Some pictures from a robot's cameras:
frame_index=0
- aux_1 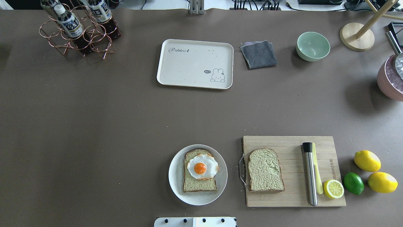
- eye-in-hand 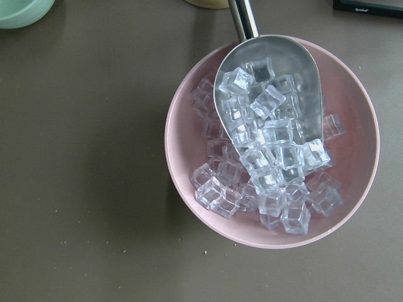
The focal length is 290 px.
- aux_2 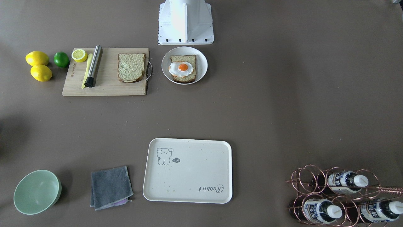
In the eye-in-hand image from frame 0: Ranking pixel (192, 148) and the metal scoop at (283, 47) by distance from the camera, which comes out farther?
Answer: pixel (192, 148)
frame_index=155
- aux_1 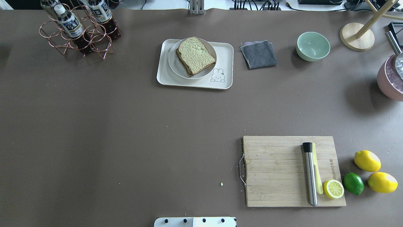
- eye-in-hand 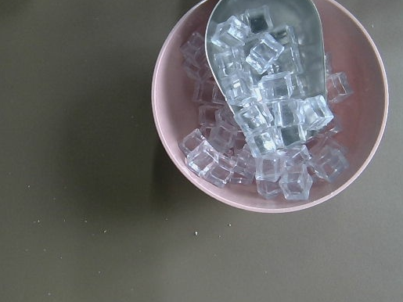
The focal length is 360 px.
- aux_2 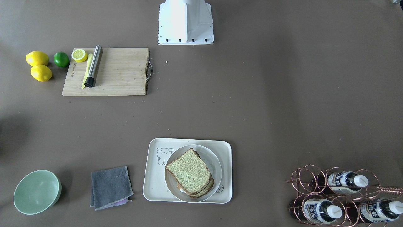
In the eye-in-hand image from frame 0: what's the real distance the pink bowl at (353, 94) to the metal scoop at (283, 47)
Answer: 8.6 cm
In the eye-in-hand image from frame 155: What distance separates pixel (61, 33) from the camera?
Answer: 40.7 cm
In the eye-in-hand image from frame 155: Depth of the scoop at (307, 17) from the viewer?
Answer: 30.9 cm
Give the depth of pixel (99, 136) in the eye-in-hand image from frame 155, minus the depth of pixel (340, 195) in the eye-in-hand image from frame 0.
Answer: 11.2 cm
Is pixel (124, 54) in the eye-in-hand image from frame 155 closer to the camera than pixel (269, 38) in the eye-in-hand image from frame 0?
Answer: no
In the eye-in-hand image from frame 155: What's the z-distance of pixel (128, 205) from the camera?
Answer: 38.8 cm
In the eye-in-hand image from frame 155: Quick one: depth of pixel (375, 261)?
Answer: 38.9 cm
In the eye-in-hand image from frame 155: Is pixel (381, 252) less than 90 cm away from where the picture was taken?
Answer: yes
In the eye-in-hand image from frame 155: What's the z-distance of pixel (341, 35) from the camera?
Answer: 33.4 cm
